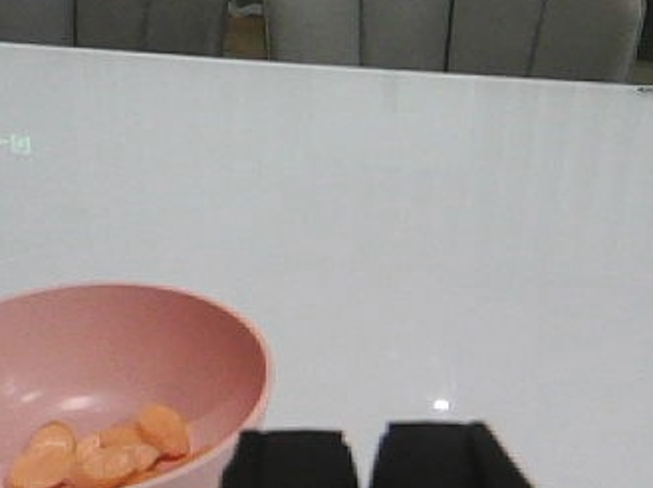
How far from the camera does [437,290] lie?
53.4 centimetres

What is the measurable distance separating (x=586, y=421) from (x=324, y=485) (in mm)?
351

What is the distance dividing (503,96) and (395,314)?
39.1 cm

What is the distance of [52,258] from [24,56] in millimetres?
408

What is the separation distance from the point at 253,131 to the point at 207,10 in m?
0.59

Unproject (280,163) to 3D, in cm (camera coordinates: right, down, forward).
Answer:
(-3.2, -5.7, 69.0)

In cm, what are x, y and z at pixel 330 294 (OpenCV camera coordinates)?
(0.2, 2.7, 52.5)

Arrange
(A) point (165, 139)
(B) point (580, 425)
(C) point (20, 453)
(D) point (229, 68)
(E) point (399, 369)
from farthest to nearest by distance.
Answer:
(D) point (229, 68) → (A) point (165, 139) → (E) point (399, 369) → (B) point (580, 425) → (C) point (20, 453)

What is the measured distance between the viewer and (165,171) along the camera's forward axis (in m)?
0.67

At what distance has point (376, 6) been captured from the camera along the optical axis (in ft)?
4.31

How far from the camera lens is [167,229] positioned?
1.937ft

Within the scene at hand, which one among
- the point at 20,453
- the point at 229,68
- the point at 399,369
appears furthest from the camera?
the point at 229,68

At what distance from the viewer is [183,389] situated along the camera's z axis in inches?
15.81

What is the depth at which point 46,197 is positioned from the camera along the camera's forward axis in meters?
0.62

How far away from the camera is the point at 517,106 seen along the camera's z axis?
819mm

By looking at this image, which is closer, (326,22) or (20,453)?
(20,453)

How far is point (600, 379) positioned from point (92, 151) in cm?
39.9

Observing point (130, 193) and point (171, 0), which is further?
point (171, 0)

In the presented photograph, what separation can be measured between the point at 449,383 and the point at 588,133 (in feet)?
1.24

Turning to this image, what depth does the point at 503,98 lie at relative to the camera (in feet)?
2.75

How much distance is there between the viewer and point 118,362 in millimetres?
405

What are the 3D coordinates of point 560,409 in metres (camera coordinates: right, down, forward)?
(0.105, 0.075, 0.440)

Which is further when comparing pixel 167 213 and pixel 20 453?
pixel 167 213
